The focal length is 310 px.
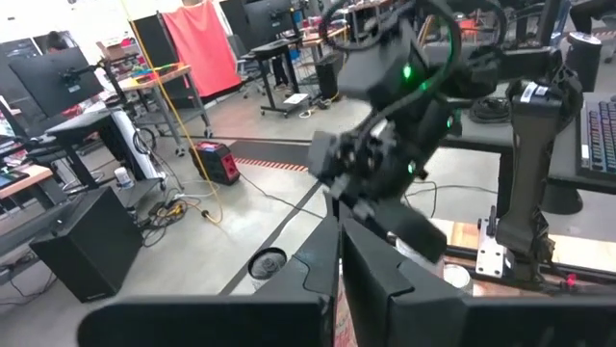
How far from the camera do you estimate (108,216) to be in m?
2.24

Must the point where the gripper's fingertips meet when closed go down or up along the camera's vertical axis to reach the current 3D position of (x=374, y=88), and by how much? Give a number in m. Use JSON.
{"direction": "up", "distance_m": 0.093}

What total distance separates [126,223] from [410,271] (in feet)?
9.24

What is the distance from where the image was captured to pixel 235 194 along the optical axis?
2.97 metres

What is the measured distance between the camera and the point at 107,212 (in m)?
2.24

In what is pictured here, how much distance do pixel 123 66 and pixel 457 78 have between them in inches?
230.04

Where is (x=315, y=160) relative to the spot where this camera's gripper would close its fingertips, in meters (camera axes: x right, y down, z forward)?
(-0.006, -0.034, 0.190)

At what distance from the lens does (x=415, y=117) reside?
0.29 m

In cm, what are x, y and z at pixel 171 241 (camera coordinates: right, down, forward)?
(-113.3, 53.0, 253.3)

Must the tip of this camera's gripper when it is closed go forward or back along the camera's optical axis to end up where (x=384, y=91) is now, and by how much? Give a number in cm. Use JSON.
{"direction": "forward", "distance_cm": 15.2}

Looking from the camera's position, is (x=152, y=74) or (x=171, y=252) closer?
(x=171, y=252)

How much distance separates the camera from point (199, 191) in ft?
10.32

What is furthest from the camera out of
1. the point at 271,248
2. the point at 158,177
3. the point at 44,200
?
the point at 158,177

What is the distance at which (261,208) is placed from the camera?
105.06 inches

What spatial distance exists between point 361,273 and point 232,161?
3.11m

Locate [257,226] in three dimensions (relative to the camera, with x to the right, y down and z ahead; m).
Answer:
(-0.421, 0.392, 2.468)

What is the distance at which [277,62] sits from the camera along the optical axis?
16.041ft

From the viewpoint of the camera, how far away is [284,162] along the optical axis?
329.8cm

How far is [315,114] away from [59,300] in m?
3.31

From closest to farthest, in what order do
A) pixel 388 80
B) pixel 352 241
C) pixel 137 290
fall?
pixel 352 241
pixel 388 80
pixel 137 290

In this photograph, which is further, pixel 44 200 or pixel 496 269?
pixel 44 200

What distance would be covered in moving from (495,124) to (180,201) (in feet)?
9.20

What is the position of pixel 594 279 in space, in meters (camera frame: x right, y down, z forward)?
(0.554, 0.200, 0.603)

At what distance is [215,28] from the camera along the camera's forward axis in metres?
5.26

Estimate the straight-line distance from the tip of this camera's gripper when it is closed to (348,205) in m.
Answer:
0.21

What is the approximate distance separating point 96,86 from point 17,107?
6.078 ft

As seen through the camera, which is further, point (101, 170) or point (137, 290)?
point (101, 170)
